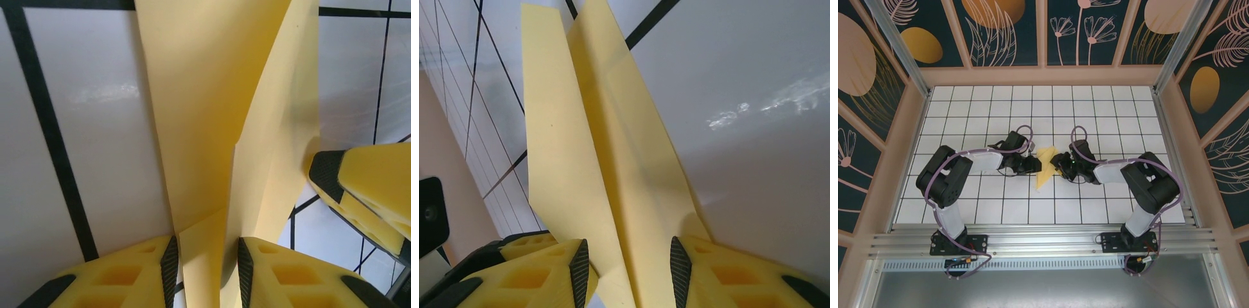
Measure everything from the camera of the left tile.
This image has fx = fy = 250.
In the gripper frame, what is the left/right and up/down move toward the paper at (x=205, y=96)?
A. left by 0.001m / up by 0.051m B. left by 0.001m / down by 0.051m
A. left by 0.001m / up by 0.051m
